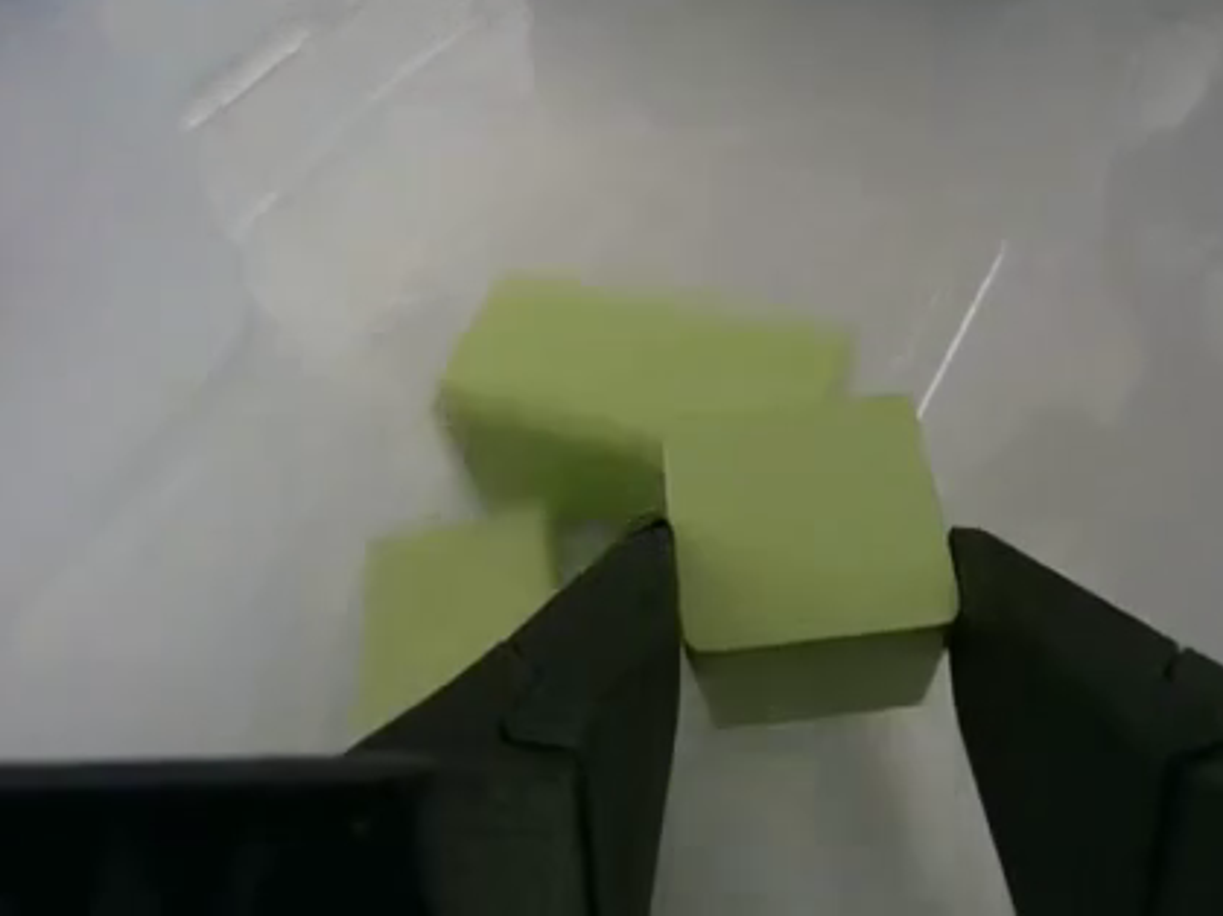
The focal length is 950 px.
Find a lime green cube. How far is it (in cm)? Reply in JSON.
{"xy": [798, 546], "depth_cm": 10.1}
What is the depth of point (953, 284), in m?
0.191
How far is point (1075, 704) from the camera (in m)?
0.072
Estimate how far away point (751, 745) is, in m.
0.138
